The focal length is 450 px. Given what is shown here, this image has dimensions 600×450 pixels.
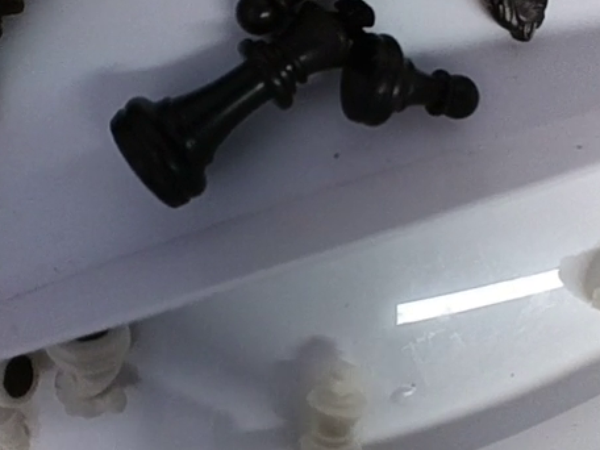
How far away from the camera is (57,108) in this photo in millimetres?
77

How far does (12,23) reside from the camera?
2.78 inches

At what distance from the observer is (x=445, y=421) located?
100mm

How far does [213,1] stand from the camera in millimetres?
73

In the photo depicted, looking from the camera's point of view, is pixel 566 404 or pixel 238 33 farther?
pixel 566 404

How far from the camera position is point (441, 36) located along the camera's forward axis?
77 mm

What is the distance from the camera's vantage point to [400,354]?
0.094 metres

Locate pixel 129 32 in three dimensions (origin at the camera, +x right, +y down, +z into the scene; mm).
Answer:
(-31, -35, 74)

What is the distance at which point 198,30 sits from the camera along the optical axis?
0.245 feet

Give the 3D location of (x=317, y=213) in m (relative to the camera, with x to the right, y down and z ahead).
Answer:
(0.003, -0.002, 0.072)

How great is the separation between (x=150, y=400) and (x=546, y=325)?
0.309ft

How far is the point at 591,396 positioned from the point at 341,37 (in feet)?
0.373

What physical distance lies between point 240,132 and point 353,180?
23mm

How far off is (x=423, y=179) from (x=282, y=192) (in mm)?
26

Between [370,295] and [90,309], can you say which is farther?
[370,295]

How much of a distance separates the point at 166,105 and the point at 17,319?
0.047 metres

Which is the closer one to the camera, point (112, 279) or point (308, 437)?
point (112, 279)

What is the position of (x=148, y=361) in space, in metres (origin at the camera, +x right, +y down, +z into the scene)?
(-0.033, 0.029, 0.091)

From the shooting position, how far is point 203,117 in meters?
0.068

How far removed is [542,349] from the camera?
9.6 centimetres

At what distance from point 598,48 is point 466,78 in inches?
1.43
